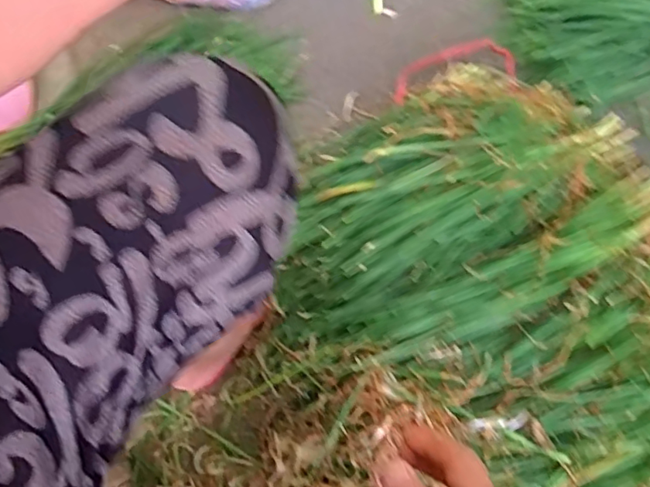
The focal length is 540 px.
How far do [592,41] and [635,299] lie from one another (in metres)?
0.411

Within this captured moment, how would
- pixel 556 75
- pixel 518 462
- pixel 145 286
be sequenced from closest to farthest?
pixel 145 286
pixel 518 462
pixel 556 75

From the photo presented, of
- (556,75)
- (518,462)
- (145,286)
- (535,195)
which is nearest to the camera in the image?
(145,286)

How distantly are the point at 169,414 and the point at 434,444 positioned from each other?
1.383 feet

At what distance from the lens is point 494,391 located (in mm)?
570

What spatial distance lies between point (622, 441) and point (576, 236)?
214 mm

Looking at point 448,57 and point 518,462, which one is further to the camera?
point 448,57

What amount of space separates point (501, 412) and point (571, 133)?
33.9 cm

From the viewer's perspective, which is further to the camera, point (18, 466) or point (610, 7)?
point (610, 7)

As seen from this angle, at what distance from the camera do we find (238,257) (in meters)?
0.320

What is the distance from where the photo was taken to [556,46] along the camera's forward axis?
0.777 m

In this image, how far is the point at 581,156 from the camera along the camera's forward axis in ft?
2.052

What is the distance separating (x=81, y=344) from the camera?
0.985ft

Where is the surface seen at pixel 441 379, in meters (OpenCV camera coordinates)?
(0.124, 0.143, 0.570)

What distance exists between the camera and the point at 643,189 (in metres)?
0.623

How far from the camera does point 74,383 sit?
0.307 m

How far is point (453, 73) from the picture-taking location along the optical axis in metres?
0.729

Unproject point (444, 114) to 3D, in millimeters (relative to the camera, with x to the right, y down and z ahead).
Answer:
(151, -162, 676)

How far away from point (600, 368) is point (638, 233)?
0.512ft

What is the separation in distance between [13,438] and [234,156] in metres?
0.194

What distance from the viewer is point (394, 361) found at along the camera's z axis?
586 millimetres

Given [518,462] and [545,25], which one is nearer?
[518,462]

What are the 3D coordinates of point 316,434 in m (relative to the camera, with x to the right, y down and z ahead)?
(-0.008, 0.214, 0.609)
